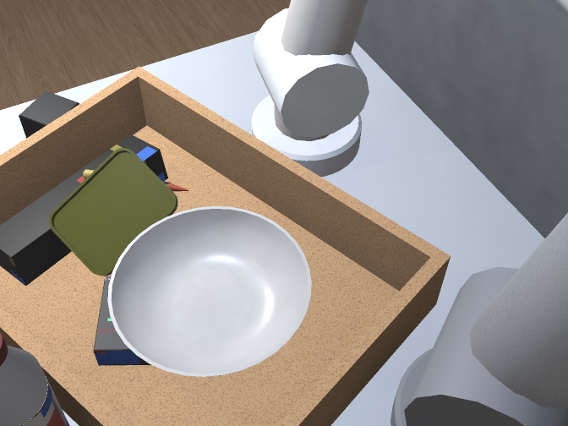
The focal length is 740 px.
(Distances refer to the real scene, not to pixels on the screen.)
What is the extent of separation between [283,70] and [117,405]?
34.8cm

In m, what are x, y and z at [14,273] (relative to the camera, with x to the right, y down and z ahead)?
(-0.255, 0.057, 0.691)

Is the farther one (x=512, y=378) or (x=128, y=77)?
(x=128, y=77)

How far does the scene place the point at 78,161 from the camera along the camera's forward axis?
0.790 metres

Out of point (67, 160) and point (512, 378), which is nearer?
point (512, 378)

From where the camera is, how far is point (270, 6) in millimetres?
2400

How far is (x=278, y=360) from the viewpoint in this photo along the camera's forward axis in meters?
0.653

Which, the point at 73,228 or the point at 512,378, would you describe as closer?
the point at 512,378

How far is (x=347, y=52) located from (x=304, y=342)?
0.930 ft

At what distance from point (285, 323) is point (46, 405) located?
0.203 meters

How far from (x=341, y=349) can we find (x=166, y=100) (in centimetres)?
32.5

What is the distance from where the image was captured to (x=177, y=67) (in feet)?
3.035

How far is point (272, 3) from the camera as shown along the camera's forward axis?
7.906 ft

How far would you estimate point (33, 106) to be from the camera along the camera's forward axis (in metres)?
0.804

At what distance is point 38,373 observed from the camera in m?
0.510

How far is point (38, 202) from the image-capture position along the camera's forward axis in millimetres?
718

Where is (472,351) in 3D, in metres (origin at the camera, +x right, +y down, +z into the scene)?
(0.127, 0.093, 0.500)

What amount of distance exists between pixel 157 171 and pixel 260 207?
115 mm

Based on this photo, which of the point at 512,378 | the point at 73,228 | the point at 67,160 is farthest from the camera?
the point at 67,160

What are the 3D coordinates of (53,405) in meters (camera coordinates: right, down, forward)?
(-0.170, 0.142, 0.538)

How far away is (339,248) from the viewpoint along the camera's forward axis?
0.729m

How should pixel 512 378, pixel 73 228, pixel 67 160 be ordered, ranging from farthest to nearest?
pixel 67 160, pixel 73 228, pixel 512 378

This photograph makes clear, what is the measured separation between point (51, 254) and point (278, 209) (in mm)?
231
